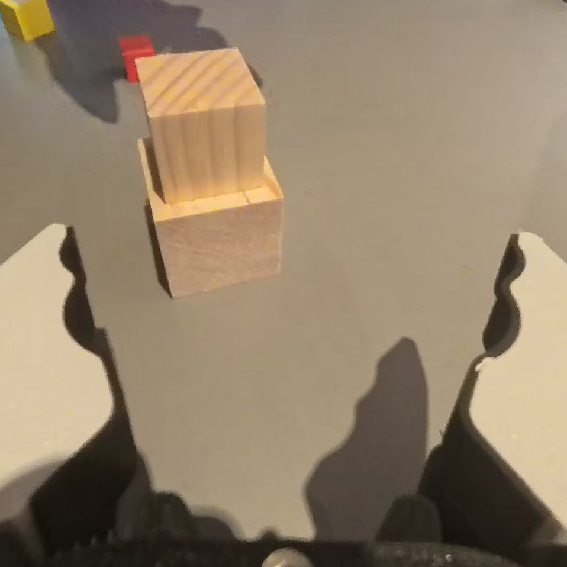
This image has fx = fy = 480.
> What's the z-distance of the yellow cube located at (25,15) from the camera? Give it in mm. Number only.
332
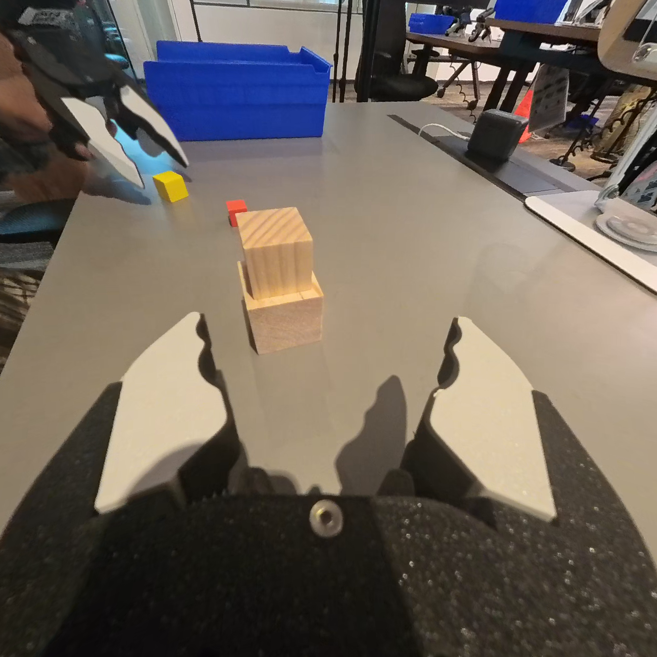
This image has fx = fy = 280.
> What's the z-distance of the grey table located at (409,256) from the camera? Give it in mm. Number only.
303
